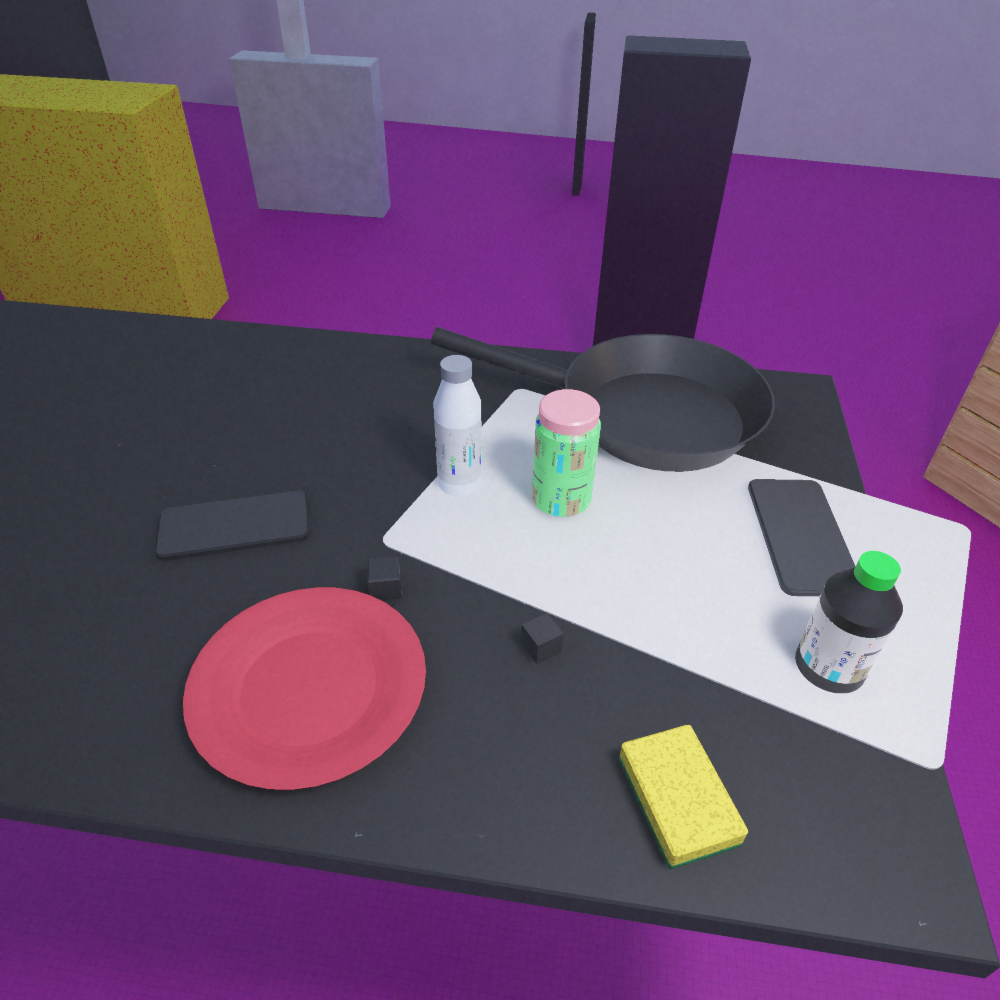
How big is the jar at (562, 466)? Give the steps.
Real span ~ 12.8 cm
Edges: (556, 515), (572, 390)
Span in pixels = sqrt((572 - 556)**2 + (515 - 390)**2) = 126 px
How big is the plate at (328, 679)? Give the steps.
Real span ~ 19.4 cm
Edges: (186, 727), (421, 649)
Span in pixels = sqrt((421 - 186)**2 + (727 - 649)**2) = 248 px
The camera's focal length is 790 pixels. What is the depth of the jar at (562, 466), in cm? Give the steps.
Distance = focal length * real span / span in pixels = 790 * 12.8 / 126 = 80.3 cm
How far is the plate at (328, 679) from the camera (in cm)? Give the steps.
Distance = focal length * real span / span in pixels = 790 * 19.4 / 248 = 61.8 cm
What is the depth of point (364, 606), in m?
0.712
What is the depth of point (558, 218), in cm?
328.8
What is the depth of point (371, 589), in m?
0.721
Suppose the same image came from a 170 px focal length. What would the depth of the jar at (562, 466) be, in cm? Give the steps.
Distance = focal length * real span / span in pixels = 170 * 12.8 / 126 = 17.3 cm
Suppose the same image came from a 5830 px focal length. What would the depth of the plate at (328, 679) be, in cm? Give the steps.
Distance = focal length * real span / span in pixels = 5830 * 19.4 / 248 = 456.1 cm
